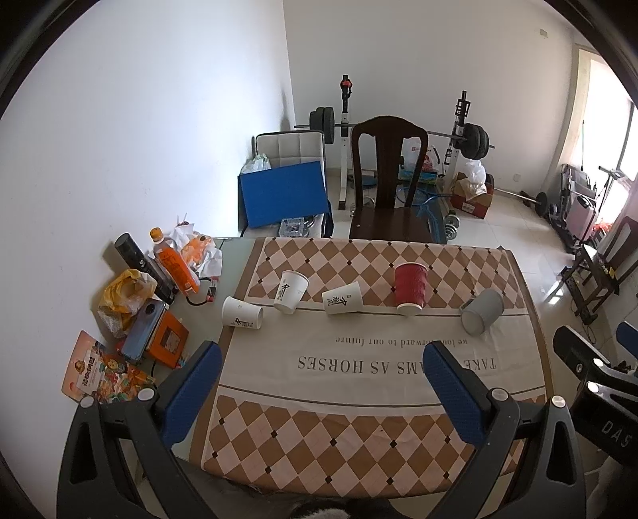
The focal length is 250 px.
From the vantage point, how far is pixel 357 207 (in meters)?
1.402

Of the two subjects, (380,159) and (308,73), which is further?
(308,73)

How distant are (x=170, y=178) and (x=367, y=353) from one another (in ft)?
2.526

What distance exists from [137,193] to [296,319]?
55.8 cm

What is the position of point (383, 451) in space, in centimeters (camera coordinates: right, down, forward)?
(12.4, 35.4, 37.4)

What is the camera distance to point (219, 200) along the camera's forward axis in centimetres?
98.4

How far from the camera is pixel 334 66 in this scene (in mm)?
1572

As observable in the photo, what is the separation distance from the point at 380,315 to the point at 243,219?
95.8 cm

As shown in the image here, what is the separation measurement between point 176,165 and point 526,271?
92.57 inches

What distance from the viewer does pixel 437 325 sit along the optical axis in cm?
54.4

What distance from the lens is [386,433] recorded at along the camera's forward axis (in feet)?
1.306

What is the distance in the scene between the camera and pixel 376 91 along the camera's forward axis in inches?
67.20

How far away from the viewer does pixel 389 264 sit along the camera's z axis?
67.9 cm

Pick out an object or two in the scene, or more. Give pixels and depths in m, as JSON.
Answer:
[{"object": "grey cup", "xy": [481, 311], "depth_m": 0.470}, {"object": "yellow bag", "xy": [126, 296], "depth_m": 0.458}, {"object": "white cup", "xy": [242, 313], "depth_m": 0.537}, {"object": "red cup", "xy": [411, 290], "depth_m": 0.540}, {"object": "orange bottle", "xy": [174, 260], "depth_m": 0.536}, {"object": "phone", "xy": [144, 333], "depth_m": 0.427}]

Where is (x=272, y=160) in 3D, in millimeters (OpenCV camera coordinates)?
(-275, -639, 1310)

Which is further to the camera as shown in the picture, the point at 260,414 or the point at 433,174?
the point at 433,174

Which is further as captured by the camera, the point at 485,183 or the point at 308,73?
the point at 485,183

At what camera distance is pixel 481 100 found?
149.0 cm
